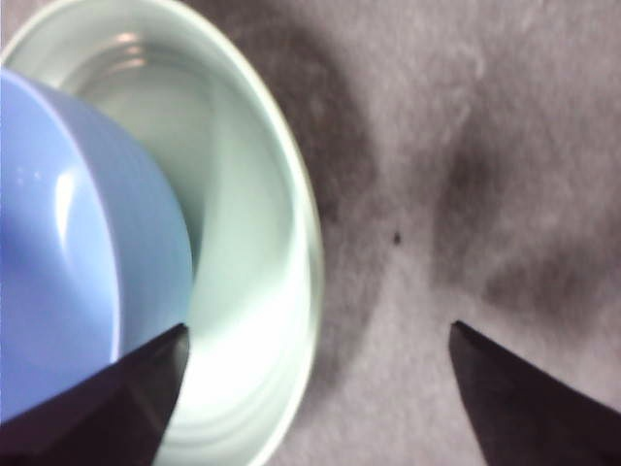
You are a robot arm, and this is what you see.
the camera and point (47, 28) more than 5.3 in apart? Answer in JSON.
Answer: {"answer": true}
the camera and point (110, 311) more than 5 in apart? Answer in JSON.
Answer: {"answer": true}
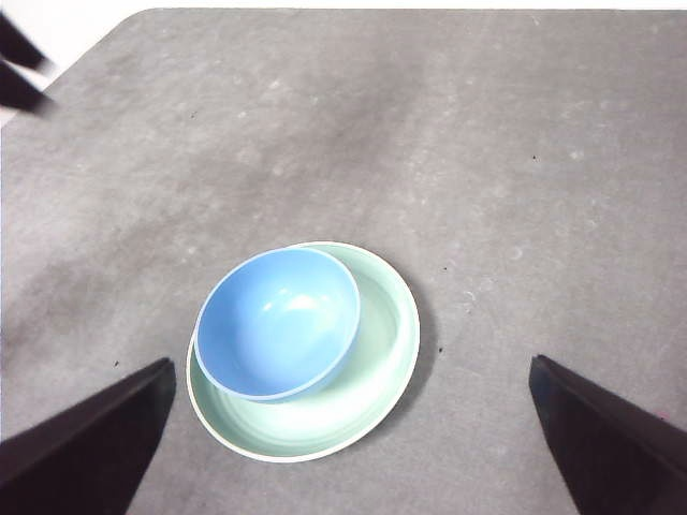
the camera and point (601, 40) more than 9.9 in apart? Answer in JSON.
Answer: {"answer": true}
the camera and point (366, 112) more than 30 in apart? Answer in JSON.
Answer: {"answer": false}
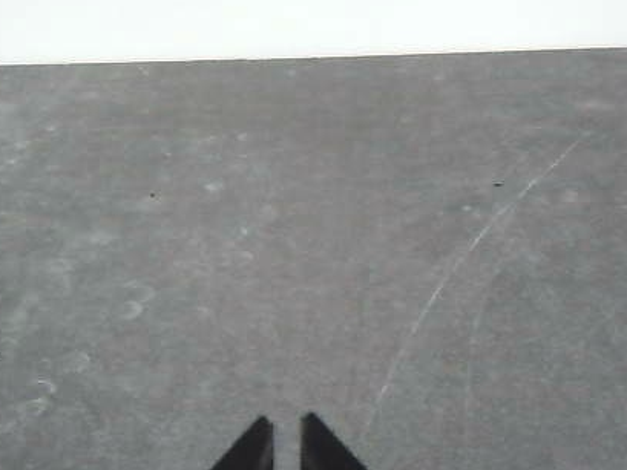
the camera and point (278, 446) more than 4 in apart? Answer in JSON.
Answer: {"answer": true}
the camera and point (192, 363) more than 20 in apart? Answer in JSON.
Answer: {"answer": false}
